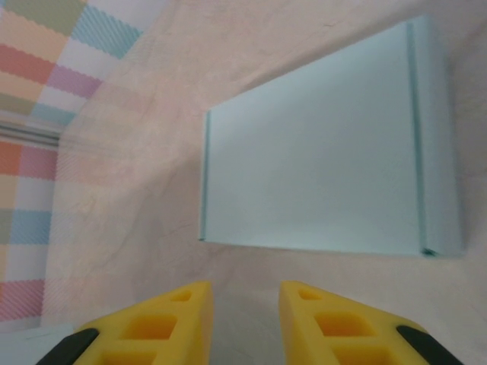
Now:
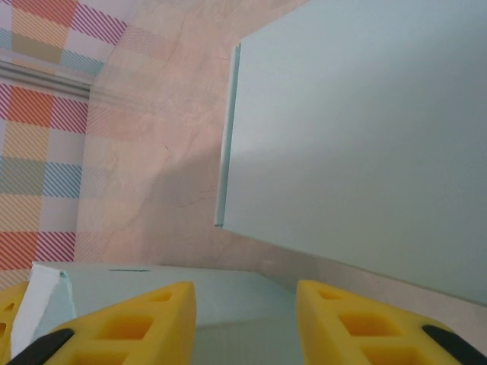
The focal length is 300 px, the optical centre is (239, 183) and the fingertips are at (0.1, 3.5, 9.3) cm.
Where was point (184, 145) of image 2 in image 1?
[163, 185]
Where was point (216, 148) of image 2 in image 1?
[194, 184]
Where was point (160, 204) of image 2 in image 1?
[143, 236]
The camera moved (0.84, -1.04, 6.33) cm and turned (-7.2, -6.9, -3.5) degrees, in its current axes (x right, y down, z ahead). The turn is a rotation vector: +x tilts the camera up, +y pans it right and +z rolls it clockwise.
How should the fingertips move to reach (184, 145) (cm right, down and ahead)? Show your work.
Match in image 1: (163, 185)
Lens distortion: small
Without the rotation = (163, 185) rotated by (7.2, 6.9, 3.5) degrees = (201, 144)
Shift in x = 201 - 184 = 17 px
Pixels from centre = 201 - 239 = -38 px
Depth = (focal length · move right - pixels from centre · move ahead) / shift = (300 · 0.84 - (-38) · 6.33) / 17 = (252 - (-240.54)) / 17 = 492.54 / 17 = 29.0 cm
Right of the camera = (x - centre x) · depth / focal length = (184 - 239) · 29.0 / 300 = -5.3 cm
Down from the camera = (y - centre y) · depth / focal length = (145 - 183) · 29.0 / 300 = -3.7 cm
From the fingertips = (right, down, depth) - fingertips = (-5.3, -3.7, 29.0) - (0.1, 3.5, 9.3) = (-5.4, -7.2, 19.7) cm
Between the fingers? no
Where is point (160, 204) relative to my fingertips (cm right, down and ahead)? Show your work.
Match in image 1: (143, 236)
Lens distortion: small, but there's too little parallax to triangulate reliably
Depth ≈ 32.4 cm
Right of the camera = (x - centre x) · depth / focal length = (160 - 239) · 32.4 / 300 = -8.5 cm
Down from the camera = (y - centre y) · depth / focal length = (204 - 183) · 32.4 / 300 = 2.3 cm
From the fingertips = (right, down, depth) - fingertips = (-8.5, 2.3, 32.4) - (0.1, 3.5, 9.3) = (-8.6, -1.2, 23.1) cm
Between the fingers? no
